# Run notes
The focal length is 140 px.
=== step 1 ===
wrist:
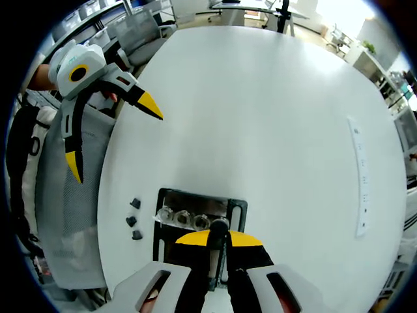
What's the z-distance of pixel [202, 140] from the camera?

Roughly 22.6cm.

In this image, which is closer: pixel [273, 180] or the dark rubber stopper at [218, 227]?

Looks like the dark rubber stopper at [218, 227].

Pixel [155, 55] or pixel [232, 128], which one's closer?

That's pixel [232, 128].

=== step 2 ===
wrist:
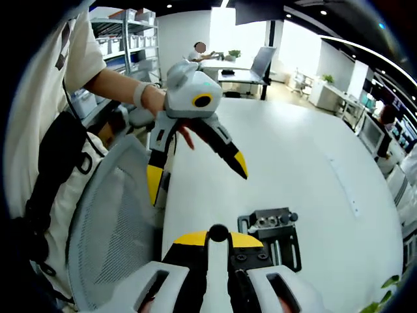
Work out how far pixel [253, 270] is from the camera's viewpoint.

5.3cm from the camera.

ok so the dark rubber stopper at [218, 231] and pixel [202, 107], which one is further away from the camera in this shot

Pixel [202, 107], by depth.

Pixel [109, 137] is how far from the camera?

Somewhere near 127.3cm.

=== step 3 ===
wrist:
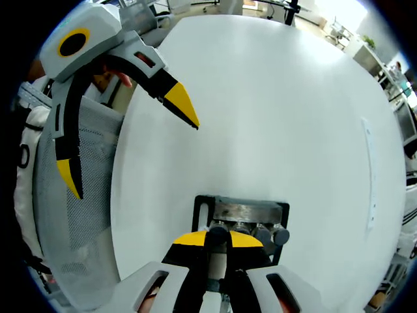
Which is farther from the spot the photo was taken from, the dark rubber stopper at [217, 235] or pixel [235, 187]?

Pixel [235, 187], I'd say.

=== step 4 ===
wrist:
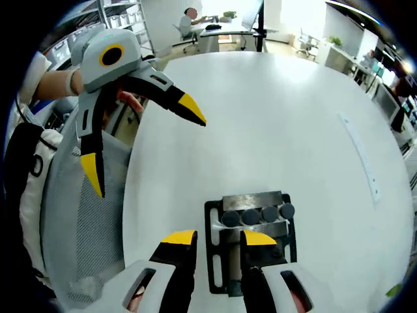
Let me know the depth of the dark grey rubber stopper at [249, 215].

About 14.1cm.

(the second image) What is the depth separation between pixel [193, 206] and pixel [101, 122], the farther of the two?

75.6cm behind.

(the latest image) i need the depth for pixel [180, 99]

The camera is 15.4cm from pixel [180, 99].

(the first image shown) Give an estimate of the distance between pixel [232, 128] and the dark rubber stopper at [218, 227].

About 16.3cm, straight-line.

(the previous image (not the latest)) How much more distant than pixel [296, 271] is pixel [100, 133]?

Pixel [100, 133] is farther by 2.9cm.

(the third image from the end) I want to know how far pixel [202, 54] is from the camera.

Pixel [202, 54] sits about 253.7cm away.

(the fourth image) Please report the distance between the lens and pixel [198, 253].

I'd estimate 17.9cm.

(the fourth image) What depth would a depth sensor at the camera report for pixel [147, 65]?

I'd estimate 13.3cm.

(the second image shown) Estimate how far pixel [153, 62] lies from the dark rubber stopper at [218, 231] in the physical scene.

Best guess: 305.3cm.

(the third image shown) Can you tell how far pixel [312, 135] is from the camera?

Roughly 19.9cm.

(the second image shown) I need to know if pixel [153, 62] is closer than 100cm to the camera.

no

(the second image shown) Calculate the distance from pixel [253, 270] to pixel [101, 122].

About 168.9cm.

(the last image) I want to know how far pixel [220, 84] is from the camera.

Approximately 35.0cm.

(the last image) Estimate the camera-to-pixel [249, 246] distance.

7.6cm, roughly.

